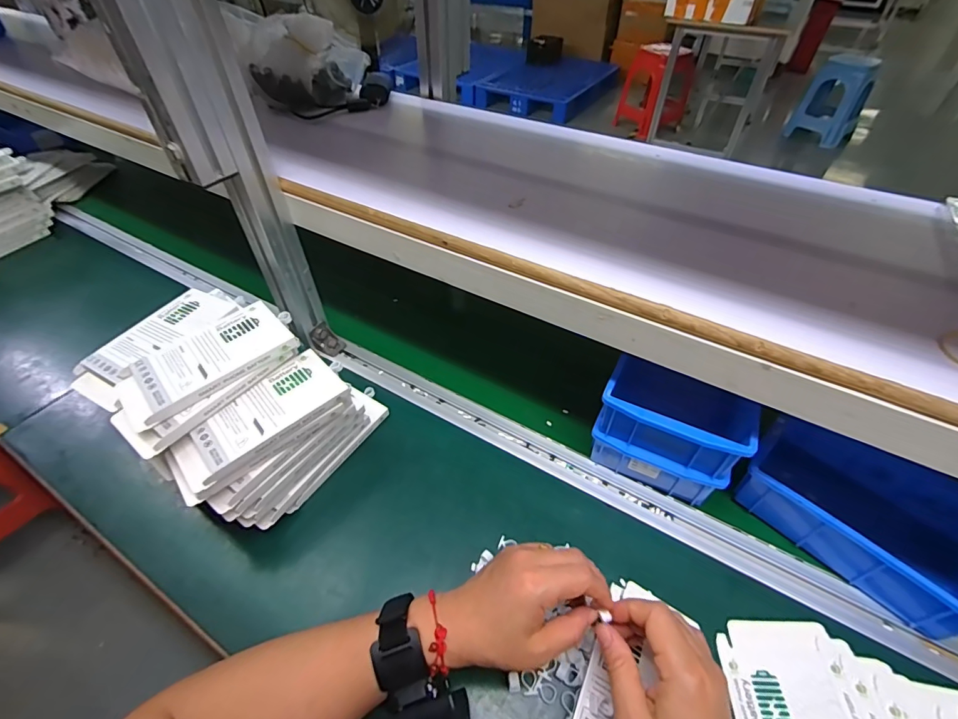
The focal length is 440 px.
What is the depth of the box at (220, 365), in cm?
43.3
